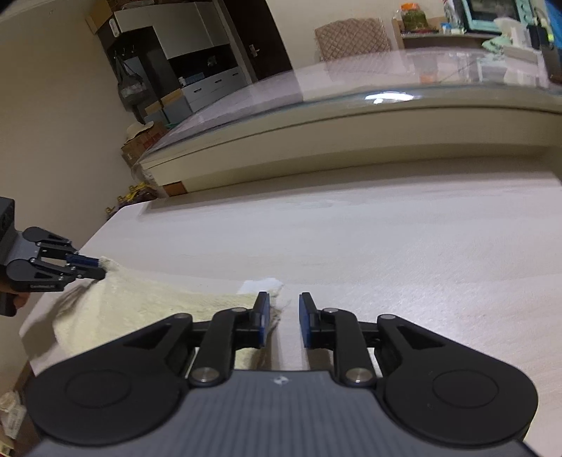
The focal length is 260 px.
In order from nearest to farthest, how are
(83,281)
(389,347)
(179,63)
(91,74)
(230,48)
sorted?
(389,347) → (83,281) → (91,74) → (179,63) → (230,48)

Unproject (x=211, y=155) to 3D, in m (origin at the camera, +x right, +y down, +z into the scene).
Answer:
(-0.101, -0.118, 0.350)

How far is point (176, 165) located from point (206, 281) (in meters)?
0.238

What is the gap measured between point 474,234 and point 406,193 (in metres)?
0.084

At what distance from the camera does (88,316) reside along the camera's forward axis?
234 millimetres

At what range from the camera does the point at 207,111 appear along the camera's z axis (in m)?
0.527

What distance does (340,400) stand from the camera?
46 mm

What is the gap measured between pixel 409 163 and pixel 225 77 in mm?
3090

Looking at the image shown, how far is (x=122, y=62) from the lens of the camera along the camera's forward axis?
172.5 cm

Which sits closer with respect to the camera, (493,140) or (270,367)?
(270,367)

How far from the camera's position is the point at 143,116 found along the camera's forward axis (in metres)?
2.131

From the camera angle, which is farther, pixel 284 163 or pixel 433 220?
pixel 284 163

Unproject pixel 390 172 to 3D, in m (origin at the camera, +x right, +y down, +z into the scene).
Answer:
(0.121, -0.075, 0.266)

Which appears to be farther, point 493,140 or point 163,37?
point 163,37

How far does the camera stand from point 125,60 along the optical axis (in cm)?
175.3

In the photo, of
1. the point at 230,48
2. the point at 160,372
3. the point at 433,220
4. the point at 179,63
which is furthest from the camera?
the point at 230,48

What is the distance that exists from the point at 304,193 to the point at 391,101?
0.141 meters

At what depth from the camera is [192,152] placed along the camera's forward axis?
354 millimetres

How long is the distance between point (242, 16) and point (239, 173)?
136.38 inches

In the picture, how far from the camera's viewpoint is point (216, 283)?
0.227 meters

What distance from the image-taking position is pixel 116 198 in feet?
6.309

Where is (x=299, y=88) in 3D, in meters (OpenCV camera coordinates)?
(0.027, -0.240, 0.366)

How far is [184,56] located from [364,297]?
3.044 meters
